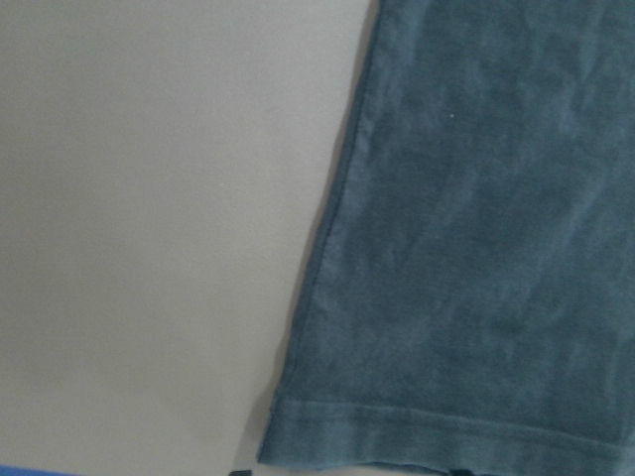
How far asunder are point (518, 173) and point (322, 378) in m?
0.111

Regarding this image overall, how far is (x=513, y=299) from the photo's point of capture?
18.6cm

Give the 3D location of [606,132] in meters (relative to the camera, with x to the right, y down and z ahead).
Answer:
(0.122, -0.046, 0.194)

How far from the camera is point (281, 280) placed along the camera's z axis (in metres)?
0.165

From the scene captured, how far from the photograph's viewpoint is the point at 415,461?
0.586 ft

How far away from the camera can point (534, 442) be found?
19.0 cm

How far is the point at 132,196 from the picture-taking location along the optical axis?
6.02 inches

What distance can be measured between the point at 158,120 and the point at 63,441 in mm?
110

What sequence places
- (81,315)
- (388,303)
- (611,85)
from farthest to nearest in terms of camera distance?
(611,85) > (388,303) > (81,315)

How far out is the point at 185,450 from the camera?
0.160m

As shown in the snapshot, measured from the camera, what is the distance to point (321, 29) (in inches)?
6.51

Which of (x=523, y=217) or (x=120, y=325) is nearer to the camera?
(x=120, y=325)

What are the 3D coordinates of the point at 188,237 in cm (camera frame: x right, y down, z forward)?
(-4.4, -0.1, 15.7)

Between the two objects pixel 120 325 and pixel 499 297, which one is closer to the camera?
pixel 120 325

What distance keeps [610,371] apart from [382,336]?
4.22 inches

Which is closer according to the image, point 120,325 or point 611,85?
point 120,325

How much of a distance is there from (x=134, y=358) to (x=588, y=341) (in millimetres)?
181

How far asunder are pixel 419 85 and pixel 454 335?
97mm

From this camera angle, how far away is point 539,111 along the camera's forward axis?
0.186 m

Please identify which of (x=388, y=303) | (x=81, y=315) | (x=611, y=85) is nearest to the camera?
(x=81, y=315)

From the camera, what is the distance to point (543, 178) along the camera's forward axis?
187 millimetres

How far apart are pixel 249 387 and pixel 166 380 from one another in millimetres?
29

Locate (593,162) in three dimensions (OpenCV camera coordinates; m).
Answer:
(0.115, -0.033, 0.193)
